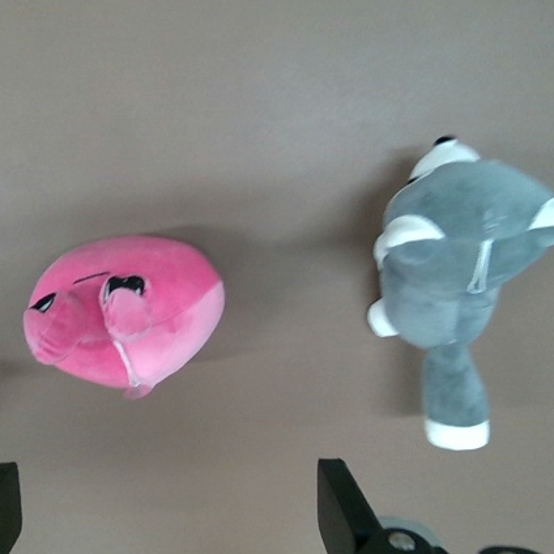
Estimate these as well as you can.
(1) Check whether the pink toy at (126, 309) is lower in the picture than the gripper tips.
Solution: No.
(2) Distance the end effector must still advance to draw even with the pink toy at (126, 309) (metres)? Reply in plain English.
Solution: Around 0.209 m forward.
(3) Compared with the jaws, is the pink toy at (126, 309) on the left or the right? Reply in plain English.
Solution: Left, as far as I can tell.
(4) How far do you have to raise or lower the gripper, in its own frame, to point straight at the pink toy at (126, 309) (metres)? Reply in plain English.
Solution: 0.019 m up relative to the gripper axis.
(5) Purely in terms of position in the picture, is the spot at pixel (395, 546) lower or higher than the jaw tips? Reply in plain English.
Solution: In the picture, the spot at pixel (395, 546) appears lower than the jaw tips.
